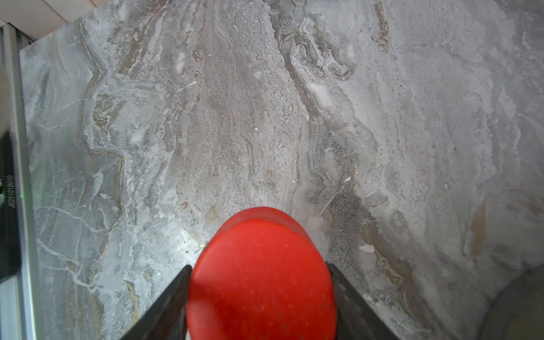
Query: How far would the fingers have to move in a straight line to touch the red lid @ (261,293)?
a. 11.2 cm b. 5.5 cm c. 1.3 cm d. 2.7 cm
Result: d.
